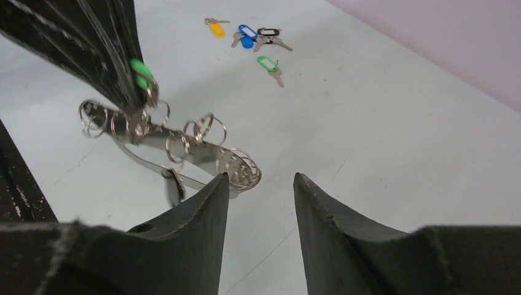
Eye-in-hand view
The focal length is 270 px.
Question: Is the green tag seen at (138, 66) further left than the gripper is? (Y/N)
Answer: Y

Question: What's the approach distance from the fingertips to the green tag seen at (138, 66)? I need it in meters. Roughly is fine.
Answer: around 0.05 m

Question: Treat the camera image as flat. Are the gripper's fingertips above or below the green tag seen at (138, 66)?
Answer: below

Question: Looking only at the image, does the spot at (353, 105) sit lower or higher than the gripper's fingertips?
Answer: higher

